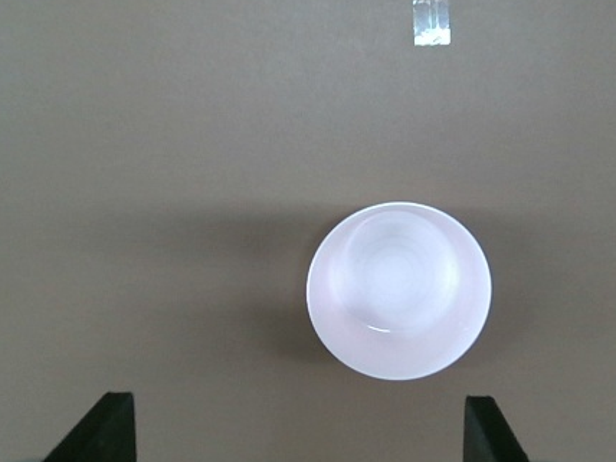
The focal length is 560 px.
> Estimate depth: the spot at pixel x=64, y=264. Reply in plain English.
Maybe 0.418m.
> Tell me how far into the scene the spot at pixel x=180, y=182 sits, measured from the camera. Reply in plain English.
The spot at pixel x=180, y=182 sits about 0.401m away.
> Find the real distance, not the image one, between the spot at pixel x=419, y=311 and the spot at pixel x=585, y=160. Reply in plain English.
Around 0.158m, point to point.
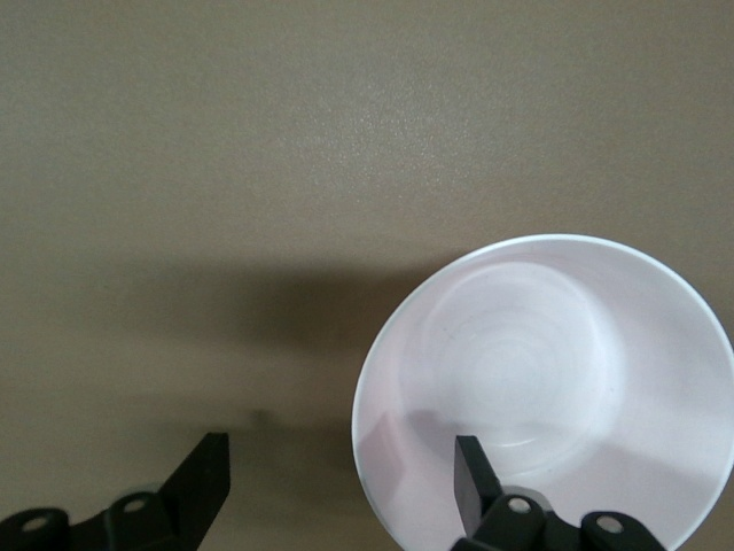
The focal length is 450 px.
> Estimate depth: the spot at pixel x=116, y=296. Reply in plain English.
Maybe 0.174m.
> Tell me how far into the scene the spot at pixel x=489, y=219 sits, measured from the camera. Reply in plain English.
The spot at pixel x=489, y=219 sits about 0.170m away.
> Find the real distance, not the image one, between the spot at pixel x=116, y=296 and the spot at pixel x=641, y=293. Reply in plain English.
Around 0.191m, point to point.
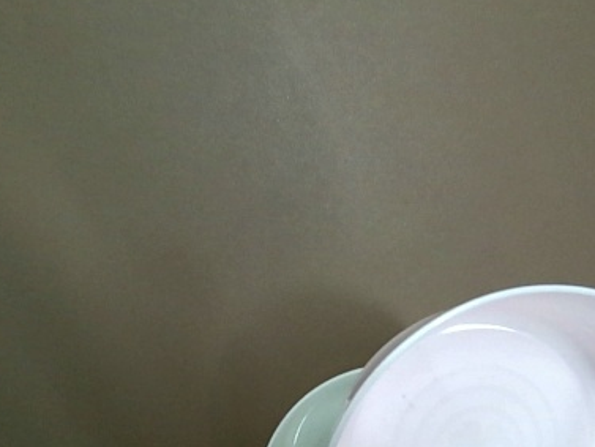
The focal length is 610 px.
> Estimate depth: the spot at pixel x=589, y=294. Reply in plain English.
Maybe 0.156m.
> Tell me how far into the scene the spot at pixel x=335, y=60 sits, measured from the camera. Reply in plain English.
The spot at pixel x=335, y=60 sits about 0.325m away.
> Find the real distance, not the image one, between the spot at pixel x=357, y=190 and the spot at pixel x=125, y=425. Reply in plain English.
Around 0.169m, point to point.
